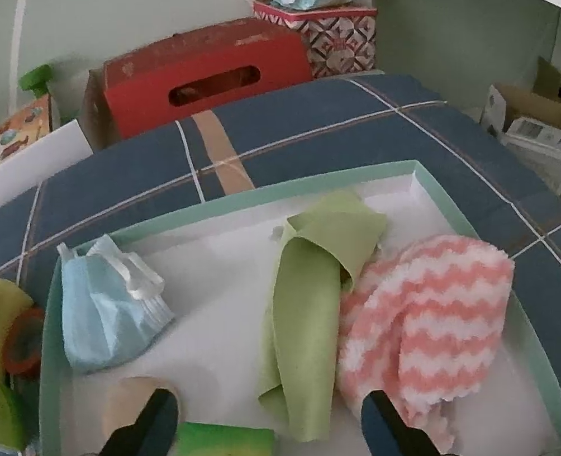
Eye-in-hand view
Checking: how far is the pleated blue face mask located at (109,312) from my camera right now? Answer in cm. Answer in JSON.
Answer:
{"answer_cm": 19.3}
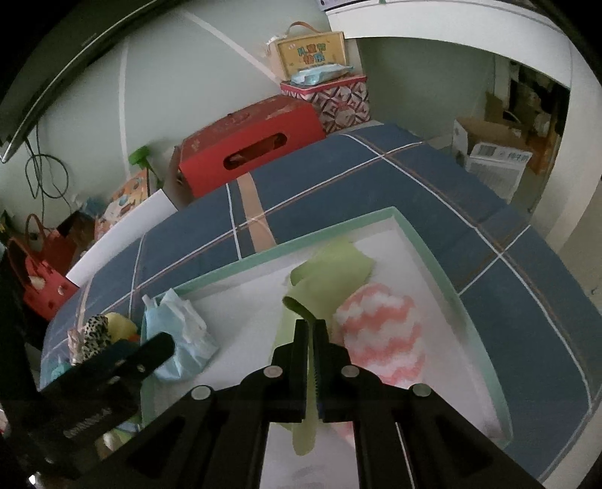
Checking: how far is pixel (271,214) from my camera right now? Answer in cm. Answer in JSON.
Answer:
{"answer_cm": 29.9}
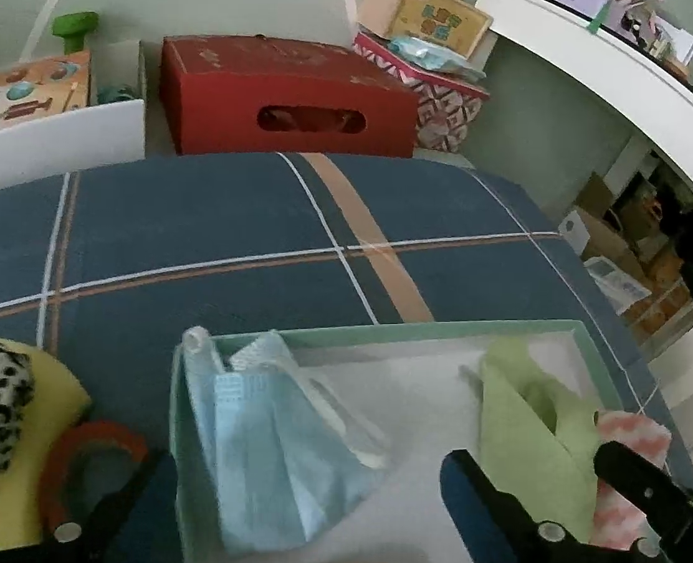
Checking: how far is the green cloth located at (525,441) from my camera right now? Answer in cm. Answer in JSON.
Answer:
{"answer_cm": 17.8}
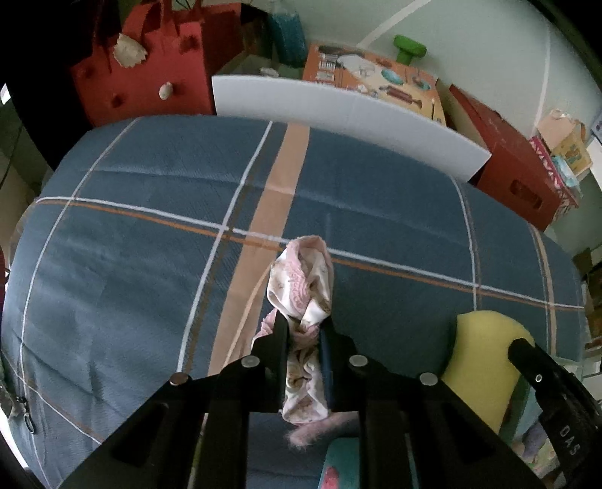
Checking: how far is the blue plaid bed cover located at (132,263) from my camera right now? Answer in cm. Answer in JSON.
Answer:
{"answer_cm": 14.9}
